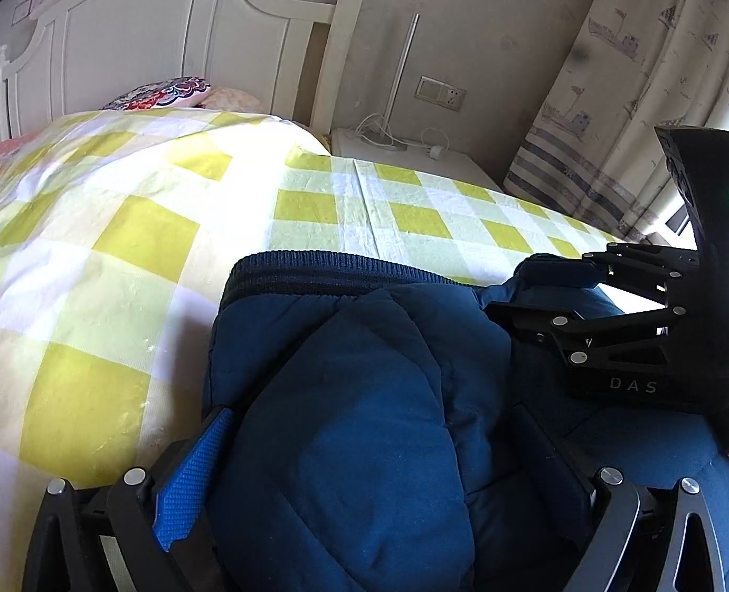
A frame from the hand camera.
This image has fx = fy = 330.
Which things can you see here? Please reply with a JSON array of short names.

["navy quilted garment", "bed with checked cover", "white headboard", "patterned pillow", "bedside table", "white cable", "wall socket", "curtain", "black grippers"]

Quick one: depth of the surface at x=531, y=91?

Somewhere near 926 millimetres.

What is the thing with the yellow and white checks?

It is a checked cover spread over a bed.

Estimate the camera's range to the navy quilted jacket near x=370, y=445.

79 millimetres, roughly.

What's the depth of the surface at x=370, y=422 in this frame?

I'd estimate 84 millimetres.

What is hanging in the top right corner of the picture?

A curtain with sailing ships

